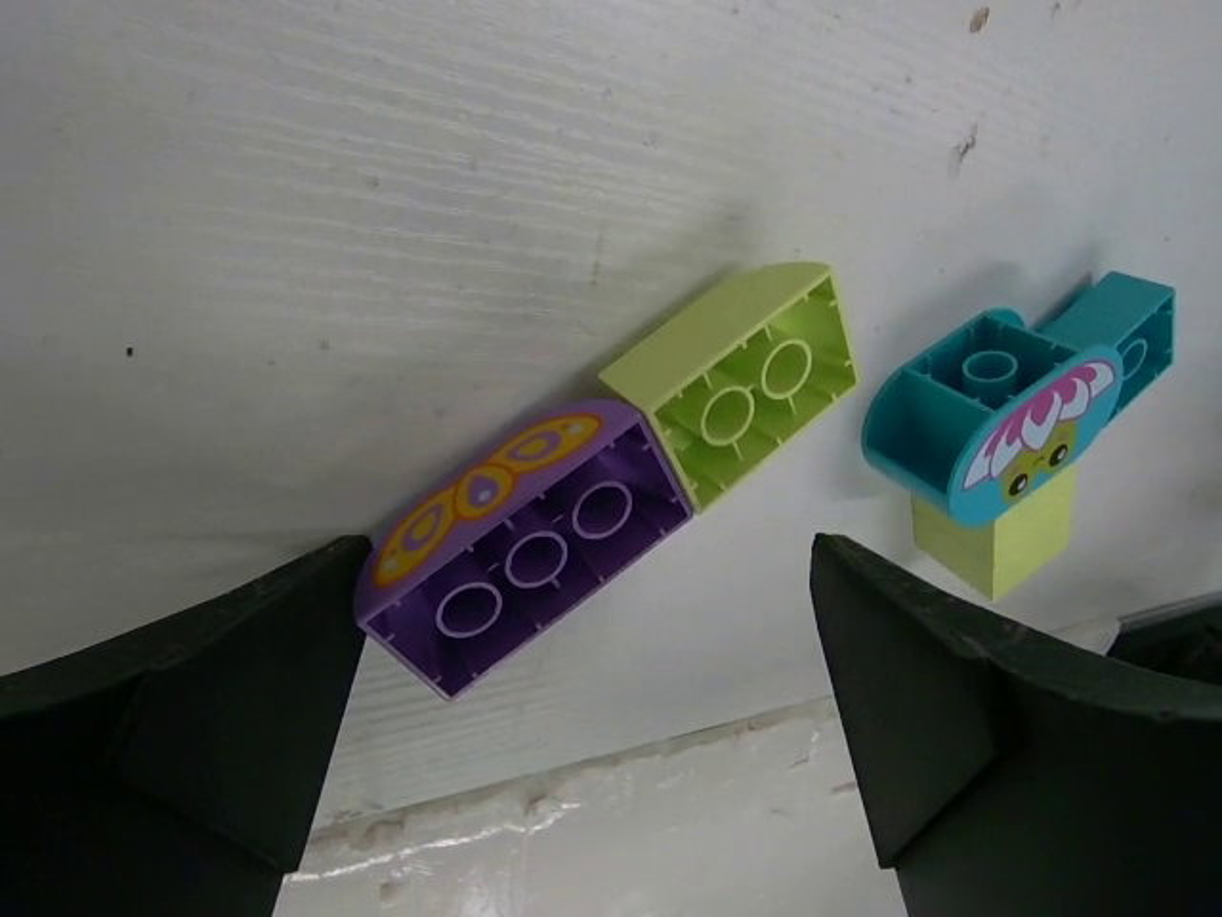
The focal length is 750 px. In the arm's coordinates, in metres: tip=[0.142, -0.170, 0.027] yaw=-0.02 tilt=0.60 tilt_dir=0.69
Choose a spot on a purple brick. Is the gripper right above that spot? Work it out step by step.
Purple brick: at (520, 535)
Going straight down, the gripper lands at: (587, 550)
Error right in the image: about -0.015 m
Error up in the image: about 0.013 m
Image right, in the arm's axes = (cos(yaw), sin(yaw)) = (cos(-0.02), sin(-0.02)) = (1.000, -0.020)
Image up, in the arm's axes = (-sin(yaw), cos(yaw)) = (0.020, 1.000)
Move = error right * image right + error up * image up = -0.015 * (1.000, -0.020) + 0.013 * (0.020, 1.000) = (-0.015, 0.013) m
Goal = tip + move = (0.142, -0.170) + (-0.015, 0.013) = (0.127, -0.157) m
Length of the move = sqrt((-0.015)^2 + 0.013^2) = 0.01985 m
Lined up (within 0.02 m)? 0.01985 < 0.02, so yes
